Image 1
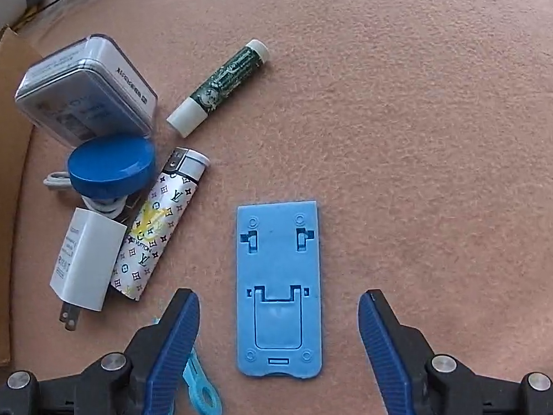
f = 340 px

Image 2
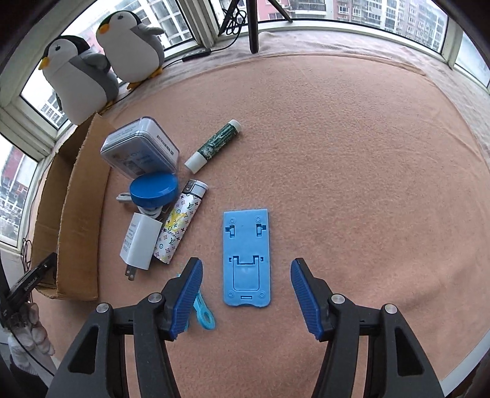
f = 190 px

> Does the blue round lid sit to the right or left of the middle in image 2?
left
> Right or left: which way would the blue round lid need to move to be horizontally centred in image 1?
right
